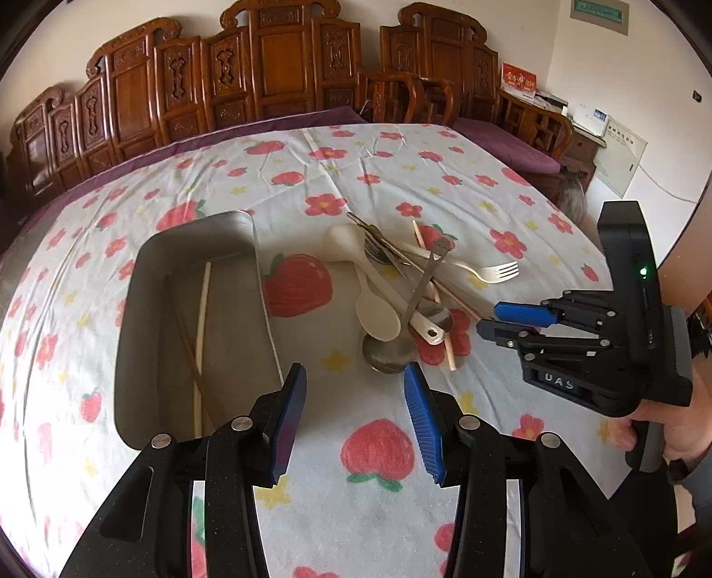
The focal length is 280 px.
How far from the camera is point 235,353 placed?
209 mm

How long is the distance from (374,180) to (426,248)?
0.163 meters

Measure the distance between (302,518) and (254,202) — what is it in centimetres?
35.9

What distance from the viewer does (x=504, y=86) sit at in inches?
44.88

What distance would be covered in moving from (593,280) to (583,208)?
5.147 feet

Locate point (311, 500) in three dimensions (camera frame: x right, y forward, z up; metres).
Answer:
(-0.029, 0.142, -0.136)

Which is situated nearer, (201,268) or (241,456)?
(241,456)

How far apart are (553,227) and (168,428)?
1.808 feet

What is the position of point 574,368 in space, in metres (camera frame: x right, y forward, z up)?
(0.131, 0.125, -0.046)

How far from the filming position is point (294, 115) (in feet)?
3.395

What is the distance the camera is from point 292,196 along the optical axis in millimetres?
363

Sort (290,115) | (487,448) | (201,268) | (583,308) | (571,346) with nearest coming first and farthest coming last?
(487,448), (571,346), (583,308), (201,268), (290,115)

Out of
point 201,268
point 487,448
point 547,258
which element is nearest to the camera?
point 487,448

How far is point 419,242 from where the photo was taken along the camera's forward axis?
30.6cm

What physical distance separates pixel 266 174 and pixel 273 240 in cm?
17.6

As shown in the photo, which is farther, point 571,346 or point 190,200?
point 190,200

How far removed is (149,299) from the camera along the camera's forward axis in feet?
0.695

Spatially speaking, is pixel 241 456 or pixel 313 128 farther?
pixel 313 128

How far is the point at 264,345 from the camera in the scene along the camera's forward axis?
0.217 metres

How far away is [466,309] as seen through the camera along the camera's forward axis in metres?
0.249

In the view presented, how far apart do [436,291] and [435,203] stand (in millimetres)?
166

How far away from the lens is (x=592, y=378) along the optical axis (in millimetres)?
108

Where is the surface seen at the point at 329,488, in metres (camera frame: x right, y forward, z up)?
(-0.018, 0.148, -0.129)
